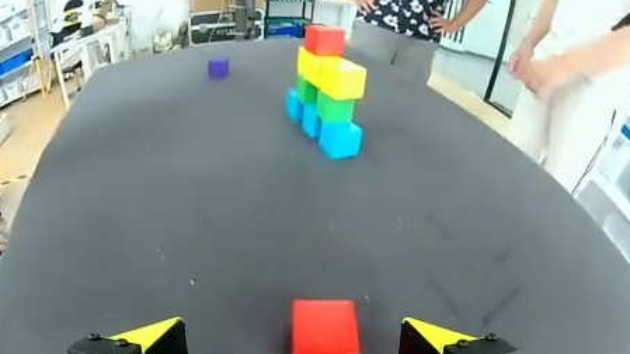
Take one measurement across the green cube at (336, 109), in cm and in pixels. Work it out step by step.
Actual size ≈ 3.6 cm
Edge pixels: (317, 105), (353, 114)
Size in pixels = √((353 - 317)² + (114 - 105)²) = 37 px
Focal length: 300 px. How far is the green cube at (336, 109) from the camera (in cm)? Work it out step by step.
Depth = focal length × actual size / size in pixels = 300 × 3.6 / 37 = 29.2 cm
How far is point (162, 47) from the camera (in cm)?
293.0
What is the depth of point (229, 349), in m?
0.15
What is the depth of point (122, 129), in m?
0.31
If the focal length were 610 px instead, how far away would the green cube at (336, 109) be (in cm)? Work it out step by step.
Depth = focal length × actual size / size in pixels = 610 × 3.6 / 37 = 59.4 cm
